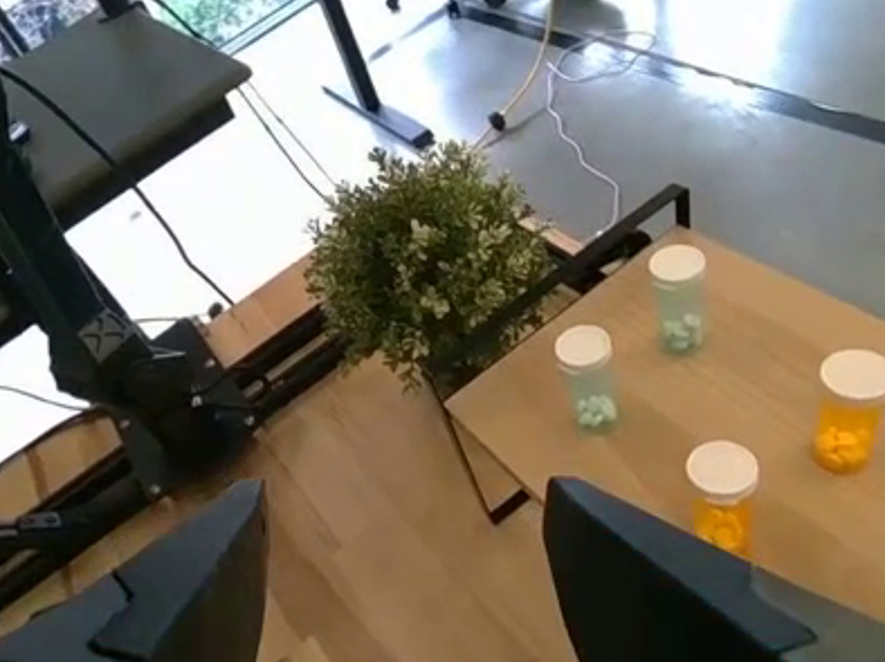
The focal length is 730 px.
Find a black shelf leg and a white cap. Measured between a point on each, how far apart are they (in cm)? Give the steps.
Black shelf leg: pixel (362, 99), depth ≈ 264.8 cm
White cap: pixel (722, 467), depth ≈ 29.4 cm
Difference in the image plane ≈ 106.8 cm
Depth difference = 264.8 - 29.4 = 235.4 cm
Straight-line distance = sqrt(difference in the image plane^2 + depth difference^2) = sqrt(106.8^2 + 235.4^2) = 258.5 cm
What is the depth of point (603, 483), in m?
0.376
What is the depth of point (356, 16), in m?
3.279
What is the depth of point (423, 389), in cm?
66.1
